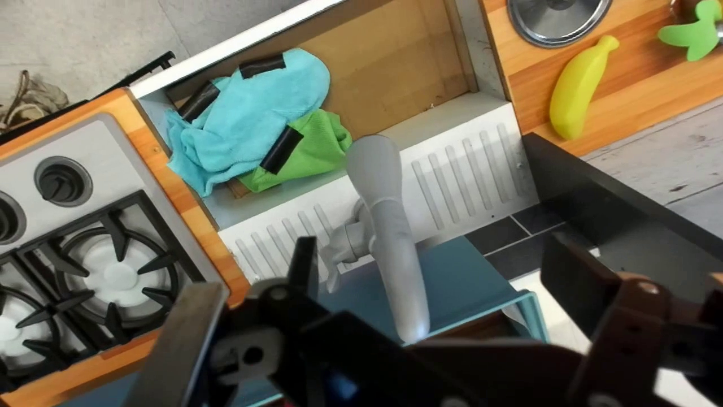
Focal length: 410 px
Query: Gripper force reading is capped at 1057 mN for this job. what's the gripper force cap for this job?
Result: The gripper force cap is 1057 mN.
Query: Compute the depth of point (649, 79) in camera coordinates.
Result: About 0.397m.
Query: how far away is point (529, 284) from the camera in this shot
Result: About 0.360m.
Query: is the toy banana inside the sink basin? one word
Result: No
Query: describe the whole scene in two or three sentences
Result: It's a toy kitchen seen from above, with a stove and black knobs on the left and a basin with a grey faucet in the middle. Blue and green cloths with black pieces on them lie in the basin. A yellow toy banana and a round metal item sit on the wood-look counter at the right, and dark gripper parts fill the bottom of the view.
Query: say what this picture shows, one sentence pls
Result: A robot wrist or gripper camera looks down on a toy kitchen with a stove, a grey faucet and a basin holding blue and green cloths.
